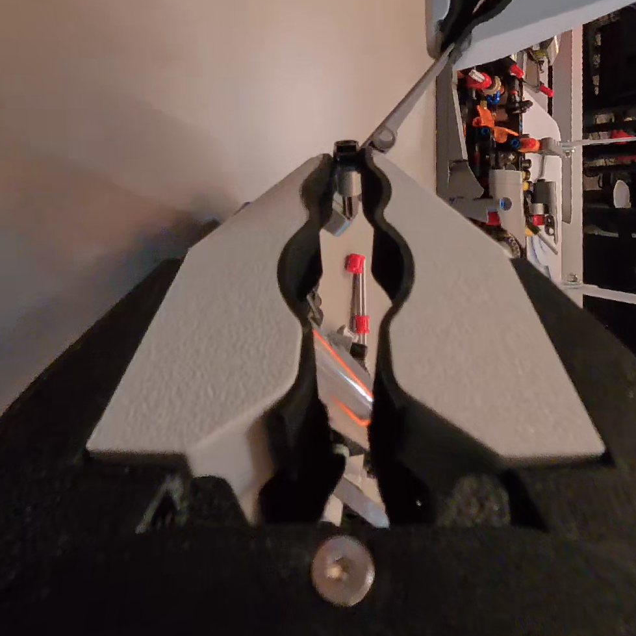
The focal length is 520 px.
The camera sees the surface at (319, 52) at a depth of 21.2 cm.
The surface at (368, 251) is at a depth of 25.8 cm.
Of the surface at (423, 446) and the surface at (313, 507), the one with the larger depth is the surface at (313, 507).
